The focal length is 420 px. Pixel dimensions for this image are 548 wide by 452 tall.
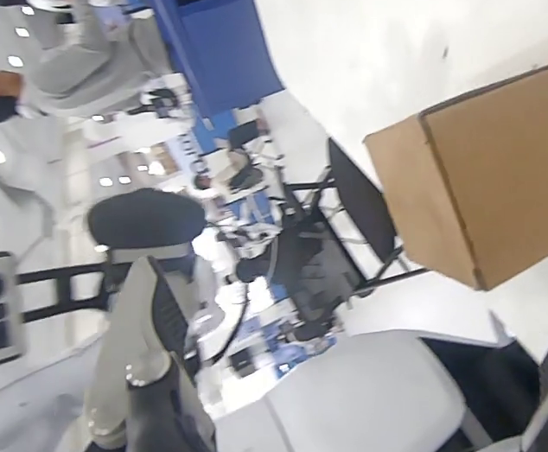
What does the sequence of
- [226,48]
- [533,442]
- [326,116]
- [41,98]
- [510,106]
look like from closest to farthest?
1. [533,442]
2. [510,106]
3. [326,116]
4. [226,48]
5. [41,98]

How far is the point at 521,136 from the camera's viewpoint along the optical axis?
16.0 centimetres

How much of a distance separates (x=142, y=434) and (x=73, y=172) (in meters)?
6.909

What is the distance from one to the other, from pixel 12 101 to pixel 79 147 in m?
4.837

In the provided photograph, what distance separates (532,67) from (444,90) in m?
0.081

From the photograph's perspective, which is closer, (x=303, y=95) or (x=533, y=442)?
(x=533, y=442)

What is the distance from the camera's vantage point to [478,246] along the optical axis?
162 mm

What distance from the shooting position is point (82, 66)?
5.645 feet

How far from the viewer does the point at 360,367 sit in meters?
0.498

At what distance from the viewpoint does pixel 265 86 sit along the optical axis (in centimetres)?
112.8

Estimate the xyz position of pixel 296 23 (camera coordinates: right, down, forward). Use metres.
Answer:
(0.031, -0.237, 0.482)

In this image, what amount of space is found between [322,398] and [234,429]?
0.104m

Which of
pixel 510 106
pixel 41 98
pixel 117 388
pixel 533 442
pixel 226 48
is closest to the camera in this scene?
pixel 533 442

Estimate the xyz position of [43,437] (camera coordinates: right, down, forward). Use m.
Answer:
(-0.284, 0.263, 0.554)

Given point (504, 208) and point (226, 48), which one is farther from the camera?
point (226, 48)

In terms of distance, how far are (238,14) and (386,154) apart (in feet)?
2.965

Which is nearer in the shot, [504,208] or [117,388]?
[117,388]

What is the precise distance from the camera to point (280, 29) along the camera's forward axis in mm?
553

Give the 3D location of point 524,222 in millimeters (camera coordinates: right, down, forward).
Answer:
(110, -2, 163)

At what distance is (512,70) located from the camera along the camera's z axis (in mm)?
199

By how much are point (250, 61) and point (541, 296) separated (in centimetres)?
95.8

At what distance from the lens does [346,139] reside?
1.583ft

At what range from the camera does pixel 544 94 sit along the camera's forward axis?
16.0 cm
